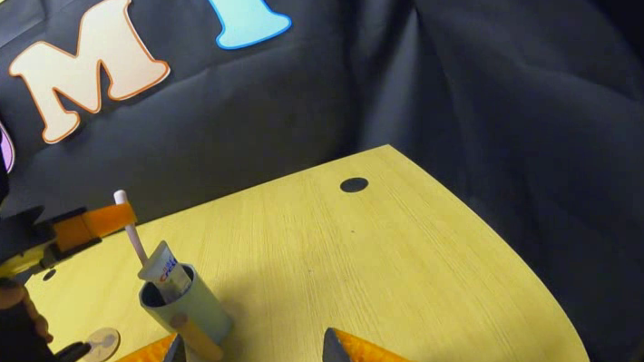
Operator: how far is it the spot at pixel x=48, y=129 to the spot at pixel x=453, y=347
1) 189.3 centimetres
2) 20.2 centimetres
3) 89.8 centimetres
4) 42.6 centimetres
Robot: 3)
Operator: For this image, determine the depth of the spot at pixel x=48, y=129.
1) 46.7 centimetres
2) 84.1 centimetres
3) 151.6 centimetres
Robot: 1)
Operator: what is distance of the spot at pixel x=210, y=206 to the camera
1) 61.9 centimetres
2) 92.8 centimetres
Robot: 1)
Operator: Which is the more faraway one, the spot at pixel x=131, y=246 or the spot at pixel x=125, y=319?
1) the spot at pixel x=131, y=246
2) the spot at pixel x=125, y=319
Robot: 1)
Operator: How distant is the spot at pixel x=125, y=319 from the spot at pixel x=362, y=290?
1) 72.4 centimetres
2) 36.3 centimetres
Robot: 2)
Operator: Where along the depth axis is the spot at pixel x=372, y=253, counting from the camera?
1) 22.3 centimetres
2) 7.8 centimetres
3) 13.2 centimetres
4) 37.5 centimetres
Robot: 4)
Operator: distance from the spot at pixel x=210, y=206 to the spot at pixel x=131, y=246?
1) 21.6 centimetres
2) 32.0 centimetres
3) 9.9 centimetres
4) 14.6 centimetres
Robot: 1)
